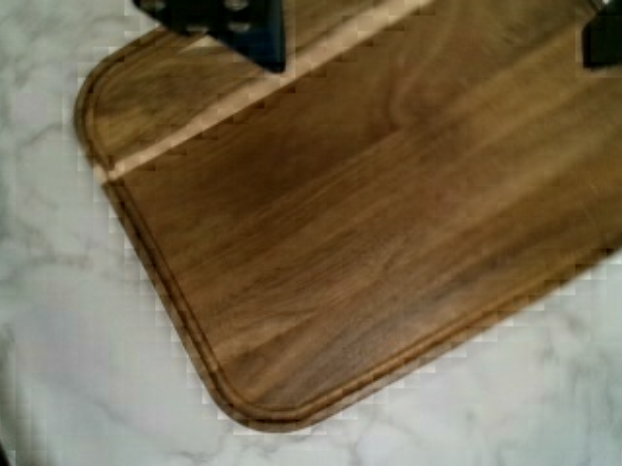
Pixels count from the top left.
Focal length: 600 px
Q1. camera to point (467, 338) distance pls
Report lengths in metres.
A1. about 0.41 metres

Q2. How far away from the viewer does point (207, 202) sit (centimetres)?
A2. about 44 centimetres

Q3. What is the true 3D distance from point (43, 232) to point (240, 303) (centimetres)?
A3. about 16 centimetres

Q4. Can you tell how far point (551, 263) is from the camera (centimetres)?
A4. about 42 centimetres

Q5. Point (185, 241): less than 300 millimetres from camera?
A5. no

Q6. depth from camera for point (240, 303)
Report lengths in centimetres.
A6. about 42 centimetres

